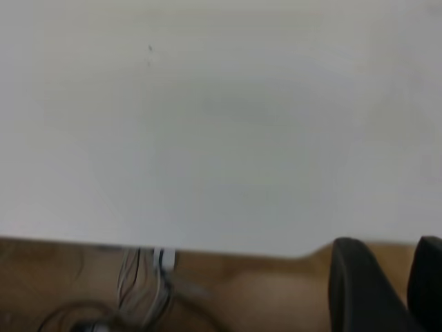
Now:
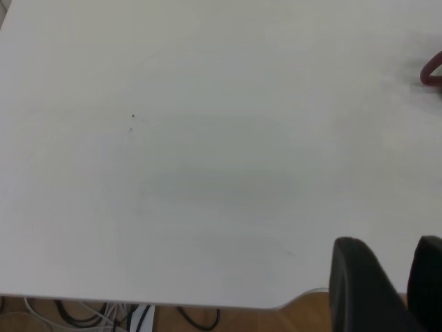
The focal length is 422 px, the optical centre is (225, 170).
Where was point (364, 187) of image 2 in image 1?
[399, 135]
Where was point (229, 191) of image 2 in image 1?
[255, 139]
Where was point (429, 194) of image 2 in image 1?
out of view
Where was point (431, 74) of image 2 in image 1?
out of view
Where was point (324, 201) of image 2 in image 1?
[355, 150]
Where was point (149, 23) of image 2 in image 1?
out of view
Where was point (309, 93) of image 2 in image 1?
[344, 27]
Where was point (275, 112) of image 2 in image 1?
[306, 50]
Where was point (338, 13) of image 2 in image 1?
out of view
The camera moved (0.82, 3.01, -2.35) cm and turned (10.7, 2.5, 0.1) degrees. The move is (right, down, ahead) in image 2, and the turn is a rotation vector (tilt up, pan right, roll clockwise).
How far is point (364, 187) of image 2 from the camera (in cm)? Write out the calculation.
Match in image 1: (399, 135)
Lens distortion: small
With the camera's turn undone = (399, 135) rotated by (-10.7, -2.5, -0.1) degrees = (378, 214)
Parallax in y = 214 - 187 = 27 px
Pixels from centre = 214 - 170 = 44 px
Depth = (focal length · move down - pixels from centre · move ahead) / parallax = (422 · 3.01 - 44 · (-2.35)) / 27 = (1270.22 - (-103.4)) / 27 = 1373.62 / 27 = 50.9 cm
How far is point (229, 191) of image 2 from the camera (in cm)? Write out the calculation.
Match in image 1: (255, 139)
Lens distortion: small
With the camera's turn undone = (255, 139) rotated by (-10.7, -2.5, -0.1) degrees = (237, 218)
Parallax in y = 218 - 191 = 27 px
Pixels from centre = 218 - 170 = 48 px
Depth = (focal length · move down - pixels from centre · move ahead) / parallax = (422 · 3.01 - 48 · (-2.35)) / 27 = (1270.22 - (-112.8)) / 27 = 1383.02 / 27 = 51.2 cm
